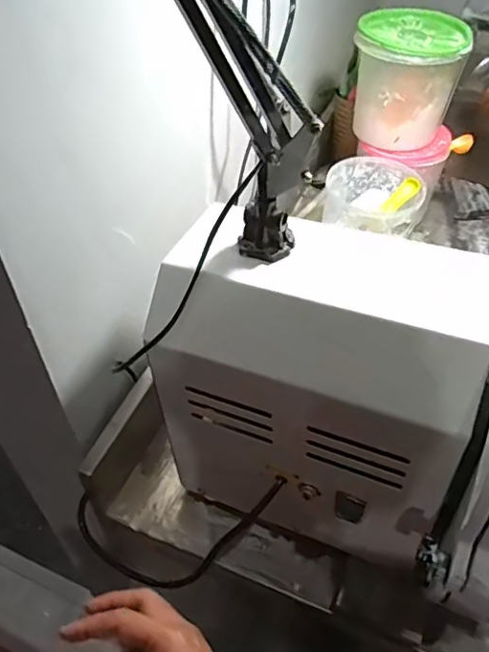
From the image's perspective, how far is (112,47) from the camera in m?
0.469

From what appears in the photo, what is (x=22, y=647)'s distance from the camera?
1316mm

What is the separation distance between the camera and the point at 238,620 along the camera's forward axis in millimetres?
1142

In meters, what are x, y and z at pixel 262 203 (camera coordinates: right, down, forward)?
(0.015, -0.101, 0.446)

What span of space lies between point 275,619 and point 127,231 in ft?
3.036

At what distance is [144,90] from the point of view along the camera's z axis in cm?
50.9

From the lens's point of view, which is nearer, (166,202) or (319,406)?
(319,406)

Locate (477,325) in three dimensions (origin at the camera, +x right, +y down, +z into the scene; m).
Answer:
(0.173, 0.000, 0.400)

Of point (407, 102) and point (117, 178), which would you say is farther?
point (407, 102)

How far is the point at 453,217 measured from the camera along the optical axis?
1.049 meters

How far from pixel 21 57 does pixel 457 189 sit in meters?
0.951

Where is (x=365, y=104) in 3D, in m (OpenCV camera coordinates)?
(0.199, -0.366, 0.895)

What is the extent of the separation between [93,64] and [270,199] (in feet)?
0.636

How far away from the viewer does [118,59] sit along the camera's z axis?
1.573 ft

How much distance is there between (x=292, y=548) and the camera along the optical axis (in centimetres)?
61.9

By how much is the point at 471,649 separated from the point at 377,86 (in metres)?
0.778

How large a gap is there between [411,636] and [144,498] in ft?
1.087

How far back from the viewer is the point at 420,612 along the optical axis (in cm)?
54.4

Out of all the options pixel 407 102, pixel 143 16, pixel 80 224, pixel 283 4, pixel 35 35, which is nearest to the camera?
pixel 35 35

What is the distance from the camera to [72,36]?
441 mm

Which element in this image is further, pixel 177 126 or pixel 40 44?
pixel 177 126

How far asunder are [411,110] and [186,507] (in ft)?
2.225

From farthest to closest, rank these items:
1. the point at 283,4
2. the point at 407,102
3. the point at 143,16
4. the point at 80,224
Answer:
the point at 407,102 > the point at 283,4 > the point at 80,224 > the point at 143,16
